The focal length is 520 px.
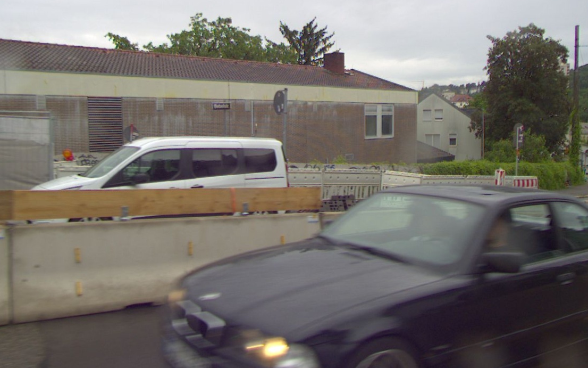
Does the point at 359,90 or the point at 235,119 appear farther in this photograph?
the point at 359,90

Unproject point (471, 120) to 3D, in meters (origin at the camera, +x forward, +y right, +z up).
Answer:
(55.96, 18.56, 6.45)

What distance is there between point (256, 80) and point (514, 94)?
37833 mm

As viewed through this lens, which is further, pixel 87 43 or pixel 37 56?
pixel 87 43

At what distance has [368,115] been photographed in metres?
34.1

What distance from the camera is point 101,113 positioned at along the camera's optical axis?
66.3 feet

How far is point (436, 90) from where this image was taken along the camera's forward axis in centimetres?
6061

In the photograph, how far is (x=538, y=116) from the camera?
54.0 metres

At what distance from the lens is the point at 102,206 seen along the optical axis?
16.9 feet

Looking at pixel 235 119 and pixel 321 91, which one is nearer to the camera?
pixel 235 119

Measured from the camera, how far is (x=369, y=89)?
1293 inches

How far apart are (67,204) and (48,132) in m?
5.30

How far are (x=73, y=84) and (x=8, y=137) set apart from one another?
10746 mm

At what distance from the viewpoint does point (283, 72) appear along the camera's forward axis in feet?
101

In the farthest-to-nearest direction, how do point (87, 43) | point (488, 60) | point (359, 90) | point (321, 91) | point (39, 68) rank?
point (488, 60) > point (359, 90) > point (321, 91) > point (87, 43) > point (39, 68)

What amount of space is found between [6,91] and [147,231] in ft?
50.0

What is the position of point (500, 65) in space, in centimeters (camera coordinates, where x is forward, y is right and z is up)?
(5776, 2219, 1233)

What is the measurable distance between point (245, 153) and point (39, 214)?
5.05 metres

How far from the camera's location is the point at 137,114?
69.7ft

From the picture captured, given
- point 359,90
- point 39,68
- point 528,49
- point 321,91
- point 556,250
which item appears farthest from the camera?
point 528,49

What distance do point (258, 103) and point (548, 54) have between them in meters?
38.2

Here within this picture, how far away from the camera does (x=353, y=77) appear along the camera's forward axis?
116ft

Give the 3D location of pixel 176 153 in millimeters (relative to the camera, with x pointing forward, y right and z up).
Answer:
(8920, -2034, 508)
